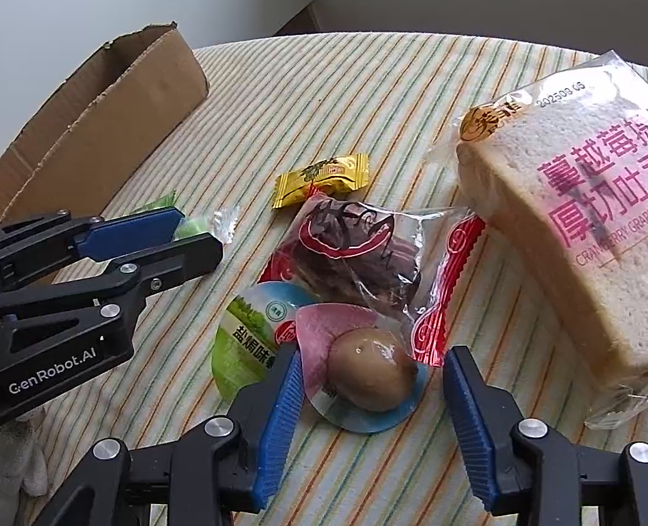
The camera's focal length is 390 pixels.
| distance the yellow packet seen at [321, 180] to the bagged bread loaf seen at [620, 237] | 118 millimetres |
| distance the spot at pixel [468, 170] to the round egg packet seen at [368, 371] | 77 millimetres |
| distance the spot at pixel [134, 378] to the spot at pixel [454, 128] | 188 millimetres |
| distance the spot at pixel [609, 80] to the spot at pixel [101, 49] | 415 millimetres |
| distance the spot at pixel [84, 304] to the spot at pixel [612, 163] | 179 millimetres |
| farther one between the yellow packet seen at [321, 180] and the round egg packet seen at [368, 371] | the yellow packet |
